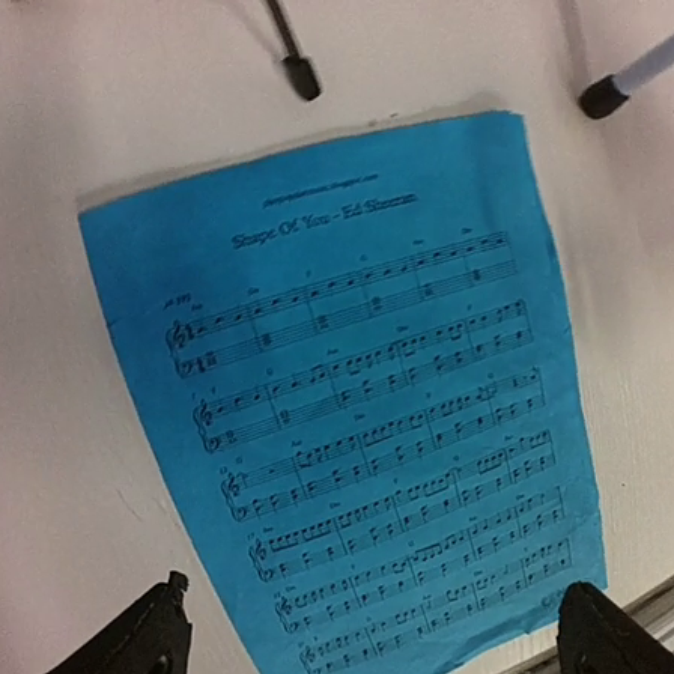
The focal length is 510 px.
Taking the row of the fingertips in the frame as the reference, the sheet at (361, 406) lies above it.
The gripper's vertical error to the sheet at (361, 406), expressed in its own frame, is 4 cm down.
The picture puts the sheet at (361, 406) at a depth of 24 cm.
